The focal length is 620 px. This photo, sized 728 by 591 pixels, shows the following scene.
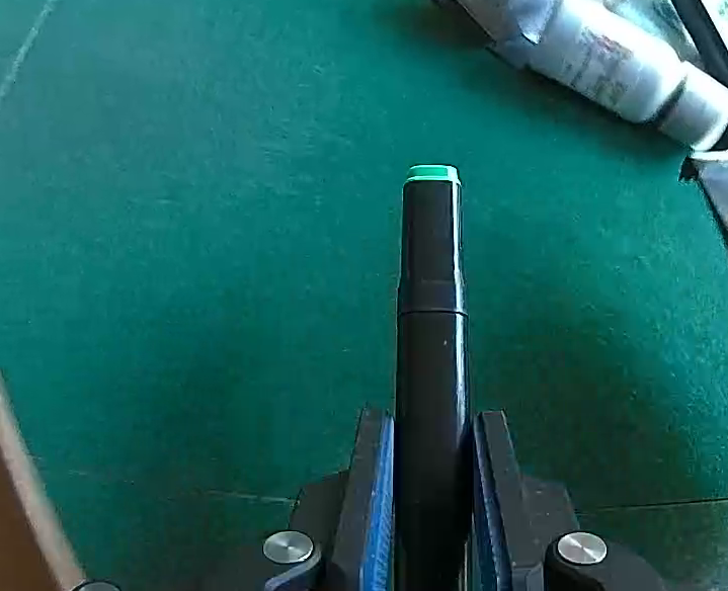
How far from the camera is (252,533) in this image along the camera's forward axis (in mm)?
153

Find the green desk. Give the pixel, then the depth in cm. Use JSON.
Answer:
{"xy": [193, 49], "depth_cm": 21.5}

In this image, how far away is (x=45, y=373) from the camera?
0.162 m

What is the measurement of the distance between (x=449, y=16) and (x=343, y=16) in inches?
1.73

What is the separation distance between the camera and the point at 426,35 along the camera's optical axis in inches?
9.11

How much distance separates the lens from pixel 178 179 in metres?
0.192

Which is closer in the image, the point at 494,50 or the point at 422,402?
the point at 422,402

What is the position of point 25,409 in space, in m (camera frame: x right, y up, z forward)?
(-0.097, -0.032, 0.157)

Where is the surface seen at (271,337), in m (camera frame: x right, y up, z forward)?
(-0.026, -0.012, 0.175)

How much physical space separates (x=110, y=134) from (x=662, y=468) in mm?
210

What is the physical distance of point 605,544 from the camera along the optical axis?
76 millimetres

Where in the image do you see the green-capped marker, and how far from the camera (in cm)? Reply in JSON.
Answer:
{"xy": [429, 432], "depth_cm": 11.3}

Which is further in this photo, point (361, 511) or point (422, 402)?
point (422, 402)

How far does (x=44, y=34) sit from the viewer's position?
212 mm

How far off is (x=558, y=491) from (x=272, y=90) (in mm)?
170

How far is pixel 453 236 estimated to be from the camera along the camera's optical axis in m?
0.131

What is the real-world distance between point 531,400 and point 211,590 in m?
0.128

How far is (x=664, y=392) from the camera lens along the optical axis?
182 millimetres

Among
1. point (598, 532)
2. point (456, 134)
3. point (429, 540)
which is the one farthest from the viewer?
point (456, 134)
